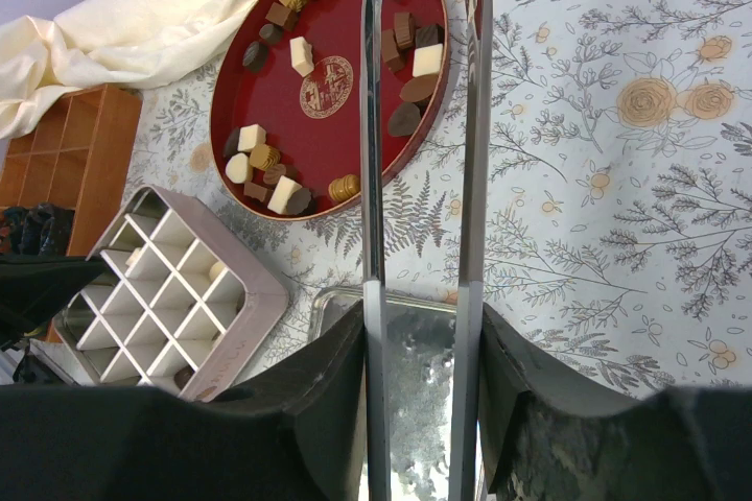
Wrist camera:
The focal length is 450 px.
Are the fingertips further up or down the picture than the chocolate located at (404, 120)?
In the picture, the fingertips appear further down.

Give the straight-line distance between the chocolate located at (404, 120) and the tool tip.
About 28.6 cm straight-line.

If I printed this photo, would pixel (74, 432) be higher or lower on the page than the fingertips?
Pixel (74, 432) is lower in the photo.

